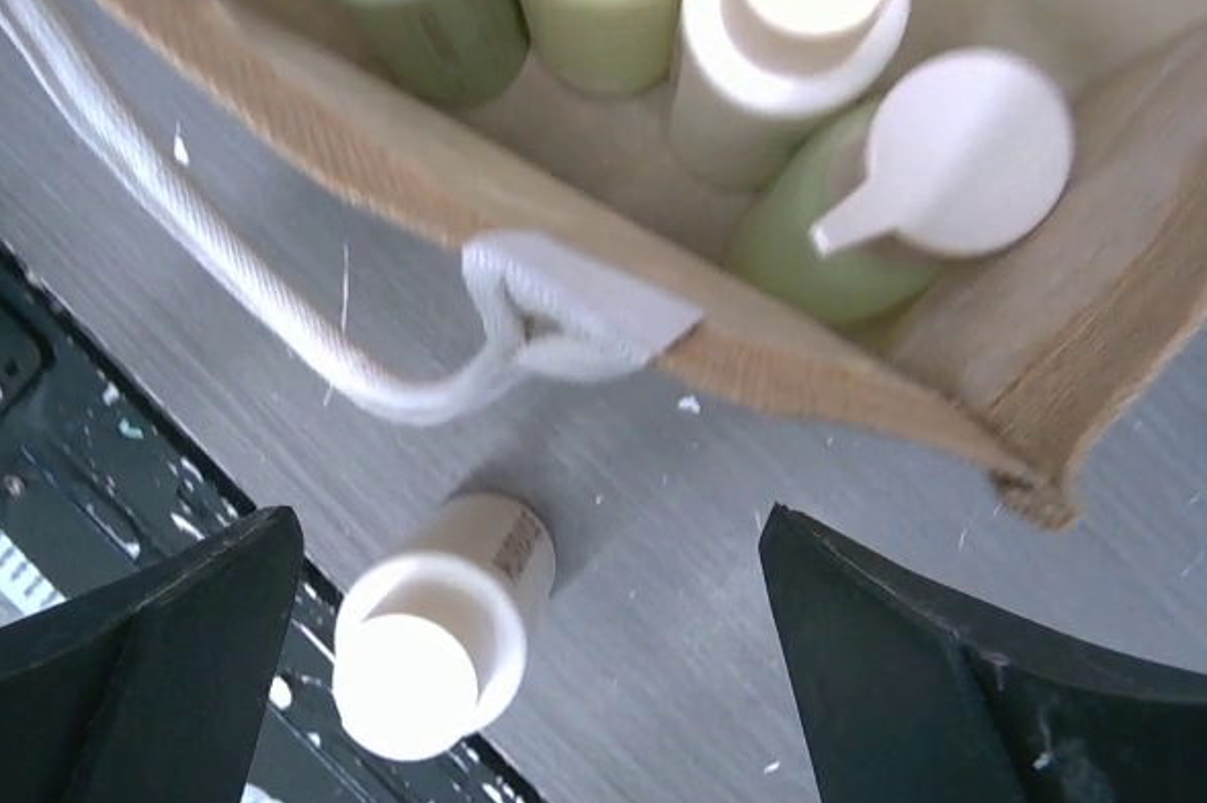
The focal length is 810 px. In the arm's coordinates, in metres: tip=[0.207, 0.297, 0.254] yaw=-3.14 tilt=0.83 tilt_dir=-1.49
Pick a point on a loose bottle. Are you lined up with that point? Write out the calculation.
Loose bottle: at (439, 629)
Where the gripper would land, going straight down: (581, 446)
Error right in the picture ≈ -0.037 m
Error up in the picture ≈ -0.047 m
Picture right, in the arm's axes = (cos(yaw), sin(yaw)) = (cos(-3.14), sin(-3.14)) = (-1.000, -0.002)
Picture up, in the arm's axes = (-sin(yaw), cos(yaw)) = (0.002, -1.000)
Move = error right × picture right + error up × picture up = -0.037 × (-1.000, -0.002) + (-0.047) × (0.002, -1.000) = (0.037, 0.047) m
Goal = tip + move = (0.207, 0.297) + (0.037, 0.047) = (0.244, 0.344) m
Distance to move = √(0.037² + 0.047²) = 0.060 m
Lined up (within 0.02 m)? 0.060 ≥ 0.02, so no
